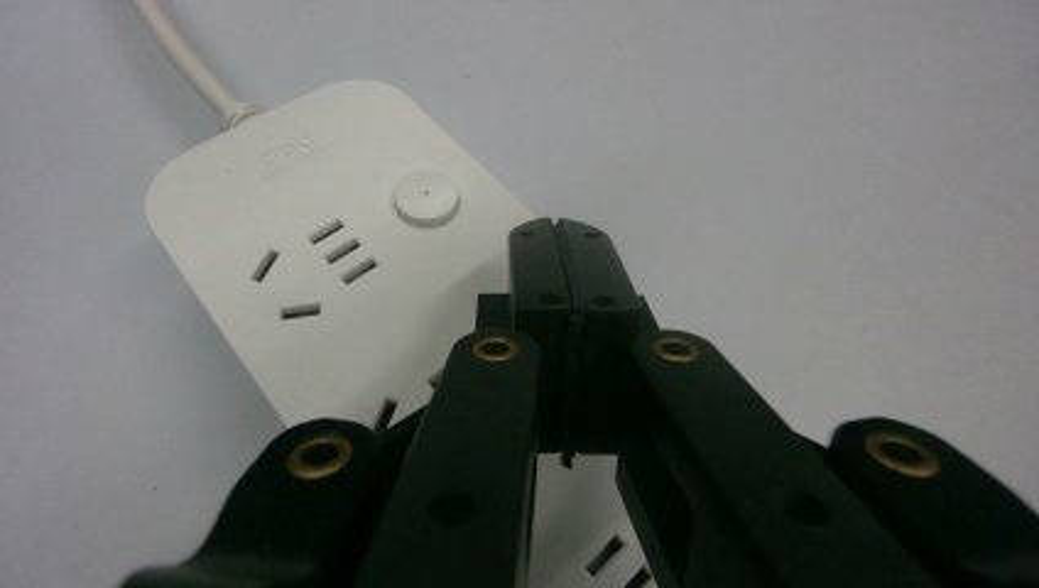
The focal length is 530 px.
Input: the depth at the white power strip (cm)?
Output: around 11.5cm
